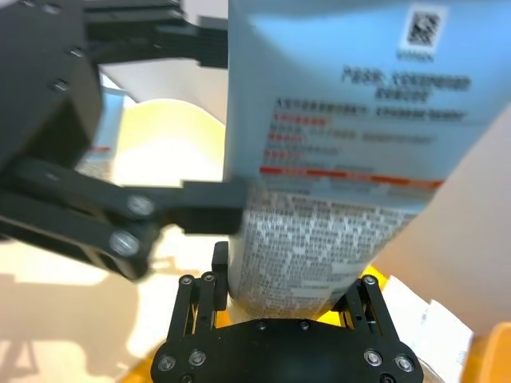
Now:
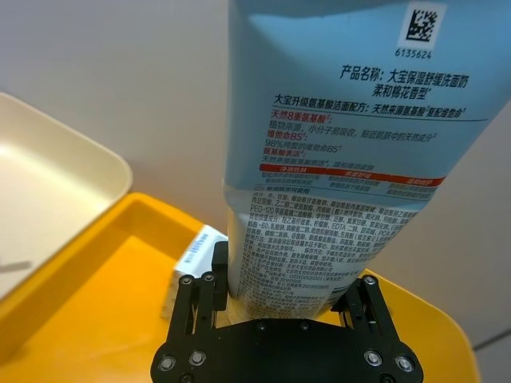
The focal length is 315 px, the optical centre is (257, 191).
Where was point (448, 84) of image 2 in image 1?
on the gripper
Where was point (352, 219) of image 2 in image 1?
moved
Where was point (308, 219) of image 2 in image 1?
moved
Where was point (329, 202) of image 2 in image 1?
moved
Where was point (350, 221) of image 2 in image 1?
moved
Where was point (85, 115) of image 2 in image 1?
hidden
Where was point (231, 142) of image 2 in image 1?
moved
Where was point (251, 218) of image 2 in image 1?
moved
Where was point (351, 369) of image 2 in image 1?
on the gripper
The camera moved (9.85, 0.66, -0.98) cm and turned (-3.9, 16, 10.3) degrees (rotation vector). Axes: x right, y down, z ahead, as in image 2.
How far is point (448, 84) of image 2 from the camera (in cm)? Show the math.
Same point in image 1: it moves with the camera, so can't triangulate
Estimated depth: about 6.6 cm
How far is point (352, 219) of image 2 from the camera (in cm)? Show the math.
Same point in image 1: it moved, so can't triangulate
Estimated depth: about 9.5 cm
